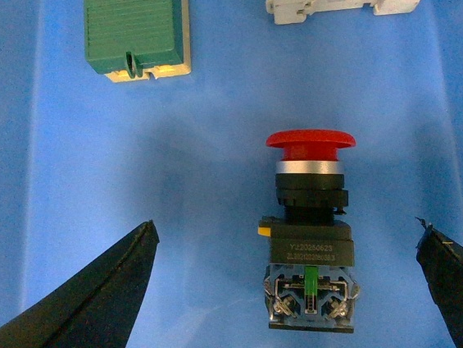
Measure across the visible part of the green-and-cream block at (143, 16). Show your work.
True size ~ 4.8 cm
Edges: (84, 18), (189, 16)
Size in the image = sqrt((189 - 84)**2 + (18 - 16)**2) = 105 px
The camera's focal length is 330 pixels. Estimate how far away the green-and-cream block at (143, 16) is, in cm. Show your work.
Depth = focal length * true size / size in the image = 330 * 4.8 / 105 = 15.1 cm
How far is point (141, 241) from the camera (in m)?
0.088
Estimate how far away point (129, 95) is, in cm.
17.8
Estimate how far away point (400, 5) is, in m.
0.162
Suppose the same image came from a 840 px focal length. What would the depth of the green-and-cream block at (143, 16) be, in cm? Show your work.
Depth = focal length * true size / size in the image = 840 * 4.8 / 105 = 38.4 cm
